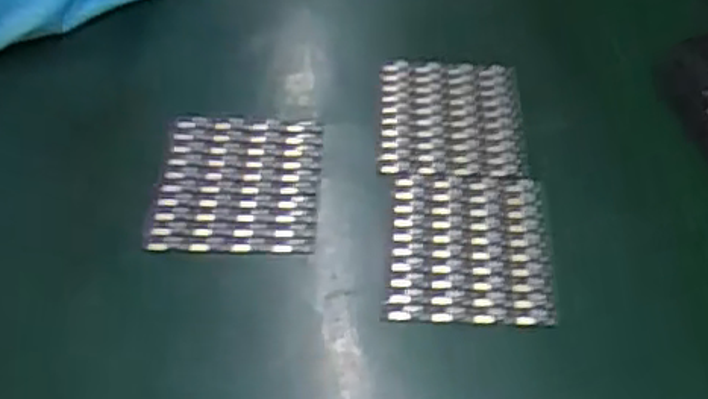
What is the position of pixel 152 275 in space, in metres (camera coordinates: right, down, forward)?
(-0.096, 0.037, 0.442)

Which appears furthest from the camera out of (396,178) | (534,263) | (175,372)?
(396,178)

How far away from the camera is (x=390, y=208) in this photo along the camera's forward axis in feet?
1.557

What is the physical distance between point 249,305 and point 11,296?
11.6cm

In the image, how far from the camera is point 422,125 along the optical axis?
20.93 inches

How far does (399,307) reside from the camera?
422mm

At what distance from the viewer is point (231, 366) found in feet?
1.295

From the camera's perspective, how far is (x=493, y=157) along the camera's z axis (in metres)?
0.506

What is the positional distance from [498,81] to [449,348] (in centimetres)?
20.6

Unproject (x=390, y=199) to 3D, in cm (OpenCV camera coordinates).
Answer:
(2.0, 0.0, 48.0)

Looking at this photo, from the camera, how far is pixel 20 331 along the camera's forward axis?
16.90 inches

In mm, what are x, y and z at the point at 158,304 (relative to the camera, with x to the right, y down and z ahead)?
(-91, 50, 431)

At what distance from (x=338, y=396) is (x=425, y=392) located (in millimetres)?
40

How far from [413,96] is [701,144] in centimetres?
17.7

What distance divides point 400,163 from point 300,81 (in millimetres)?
105

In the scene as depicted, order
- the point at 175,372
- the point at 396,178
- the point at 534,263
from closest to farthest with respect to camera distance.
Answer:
the point at 175,372 → the point at 534,263 → the point at 396,178

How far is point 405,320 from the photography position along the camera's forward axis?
0.418m

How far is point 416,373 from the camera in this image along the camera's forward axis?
398mm

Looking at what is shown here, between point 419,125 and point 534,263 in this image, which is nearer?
point 534,263

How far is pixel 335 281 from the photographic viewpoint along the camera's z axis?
0.435 meters

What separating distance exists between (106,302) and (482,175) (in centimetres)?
20.8

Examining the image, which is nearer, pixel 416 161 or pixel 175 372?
pixel 175 372

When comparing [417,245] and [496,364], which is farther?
[417,245]
